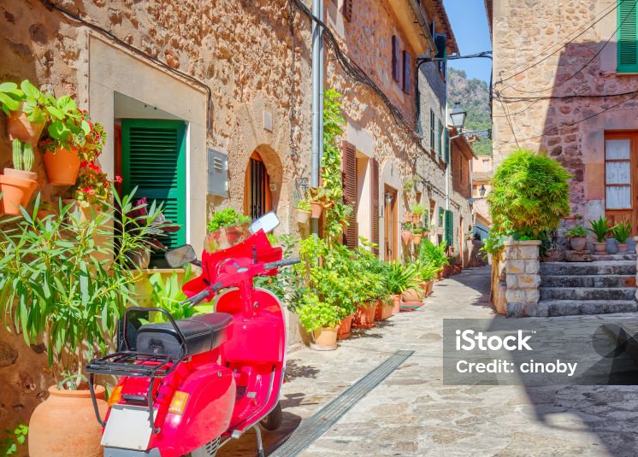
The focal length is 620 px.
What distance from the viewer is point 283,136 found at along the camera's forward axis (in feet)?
21.6

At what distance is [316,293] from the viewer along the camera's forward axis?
6851mm

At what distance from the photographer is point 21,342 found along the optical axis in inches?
126

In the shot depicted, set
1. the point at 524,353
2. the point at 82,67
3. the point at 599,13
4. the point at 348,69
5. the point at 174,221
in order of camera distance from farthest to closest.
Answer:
the point at 599,13 > the point at 348,69 > the point at 524,353 > the point at 174,221 > the point at 82,67

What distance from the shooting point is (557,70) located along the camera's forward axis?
1234 cm

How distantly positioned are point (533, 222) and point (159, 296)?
6.81 metres

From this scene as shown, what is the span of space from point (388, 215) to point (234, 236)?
883cm

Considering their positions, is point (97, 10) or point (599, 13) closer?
point (97, 10)

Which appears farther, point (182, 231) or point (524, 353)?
point (524, 353)

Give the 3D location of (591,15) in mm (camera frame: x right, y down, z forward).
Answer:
(5425, -4239, 12159)

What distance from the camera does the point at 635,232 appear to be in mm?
11461

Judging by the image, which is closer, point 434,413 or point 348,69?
point 434,413

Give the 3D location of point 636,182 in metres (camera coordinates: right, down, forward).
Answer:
(6.13, -0.89, 11.63)

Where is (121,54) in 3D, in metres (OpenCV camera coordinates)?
(-1.23, -1.09, 4.00)

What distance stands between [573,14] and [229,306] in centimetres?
1150

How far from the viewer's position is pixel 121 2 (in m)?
4.03

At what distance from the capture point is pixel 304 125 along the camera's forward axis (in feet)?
23.7

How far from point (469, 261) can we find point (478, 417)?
21881mm

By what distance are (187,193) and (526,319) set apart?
563cm

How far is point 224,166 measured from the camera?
5206 mm

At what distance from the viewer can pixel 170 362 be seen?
245 cm

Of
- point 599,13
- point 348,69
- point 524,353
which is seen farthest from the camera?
point 599,13

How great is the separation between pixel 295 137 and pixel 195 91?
2232mm
